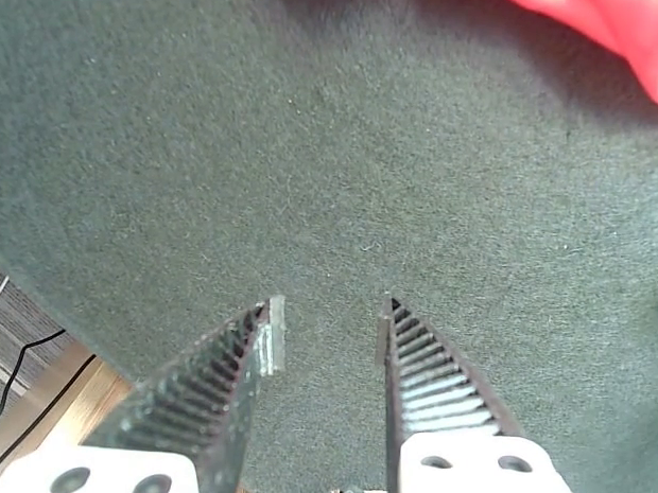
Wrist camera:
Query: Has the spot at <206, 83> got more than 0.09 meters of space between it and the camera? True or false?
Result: true
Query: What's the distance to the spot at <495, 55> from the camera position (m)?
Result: 0.161 meters
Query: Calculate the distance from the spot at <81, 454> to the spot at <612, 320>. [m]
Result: 0.192 meters
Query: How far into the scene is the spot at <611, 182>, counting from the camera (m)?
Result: 0.174 meters
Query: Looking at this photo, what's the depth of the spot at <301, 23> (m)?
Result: 0.159 meters
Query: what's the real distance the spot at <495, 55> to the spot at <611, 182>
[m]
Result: 0.063 meters
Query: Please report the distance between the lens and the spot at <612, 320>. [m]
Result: 0.194 meters
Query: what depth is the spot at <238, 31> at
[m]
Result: 0.160 meters
